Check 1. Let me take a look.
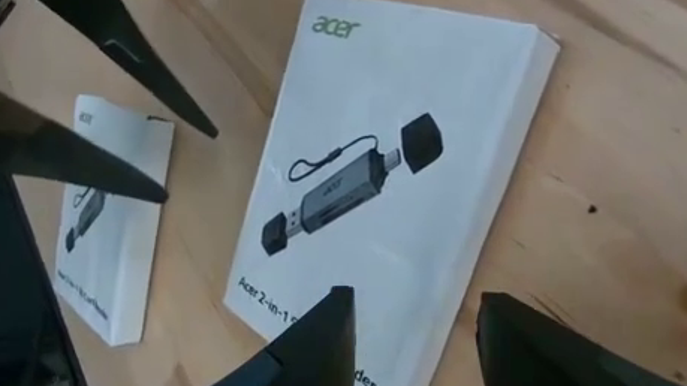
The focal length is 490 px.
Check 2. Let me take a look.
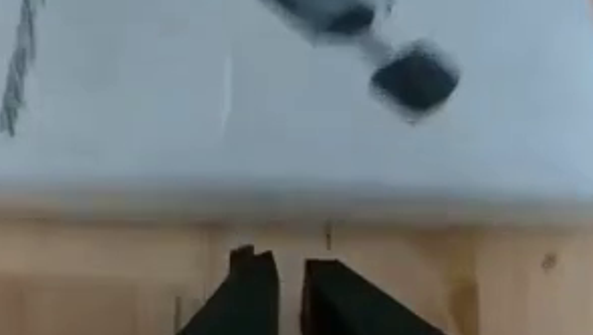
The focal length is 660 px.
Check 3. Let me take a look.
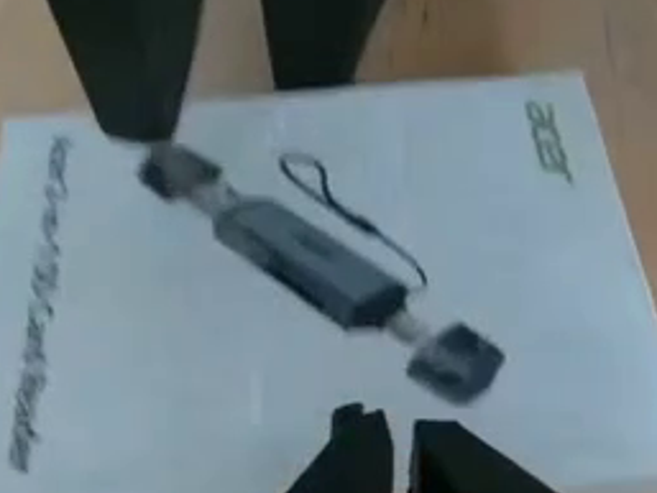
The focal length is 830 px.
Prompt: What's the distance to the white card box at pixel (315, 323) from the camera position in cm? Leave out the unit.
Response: 14.5

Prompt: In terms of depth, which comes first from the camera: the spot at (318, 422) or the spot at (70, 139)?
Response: spot at (318, 422)

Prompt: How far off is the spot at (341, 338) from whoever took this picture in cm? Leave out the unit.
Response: 14.3

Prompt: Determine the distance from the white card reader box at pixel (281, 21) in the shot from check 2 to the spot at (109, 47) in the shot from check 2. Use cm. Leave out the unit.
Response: 3.2

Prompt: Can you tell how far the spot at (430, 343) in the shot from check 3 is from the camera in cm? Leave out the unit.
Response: 14.1

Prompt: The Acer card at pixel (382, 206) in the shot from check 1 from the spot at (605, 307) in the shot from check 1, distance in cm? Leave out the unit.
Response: 6.1

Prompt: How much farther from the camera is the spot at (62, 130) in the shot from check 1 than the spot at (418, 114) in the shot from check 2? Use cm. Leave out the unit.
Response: 5.0

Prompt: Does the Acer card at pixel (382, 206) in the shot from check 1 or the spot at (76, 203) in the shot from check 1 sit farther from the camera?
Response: spot at (76, 203) in the shot from check 1

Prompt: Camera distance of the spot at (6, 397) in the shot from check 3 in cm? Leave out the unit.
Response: 14.2

